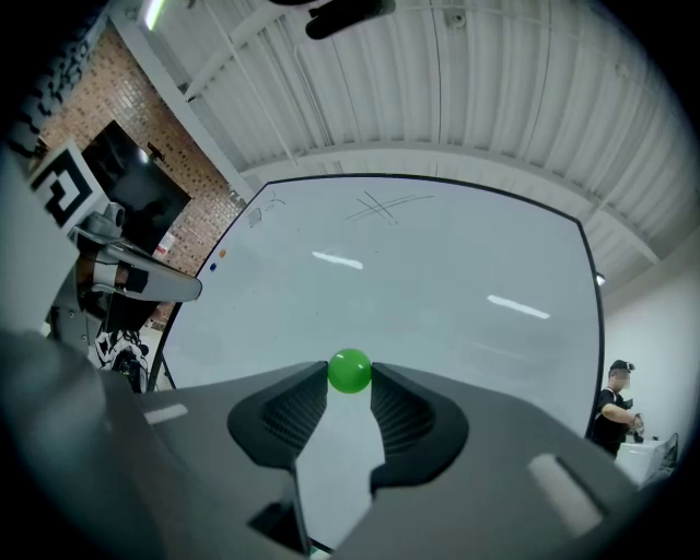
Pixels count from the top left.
Say whether the round green magnet seen at column 350, row 371 sits closer to the lens than the whiteboard seen at column 416, row 286 does.
Yes.

Distance, the round green magnet seen at column 350, row 371 to the whiteboard seen at column 416, row 286 in centimeters? Digits only.
21.3

Check: the point at column 383, row 336 nearer than 59 cm to camera?
Yes.

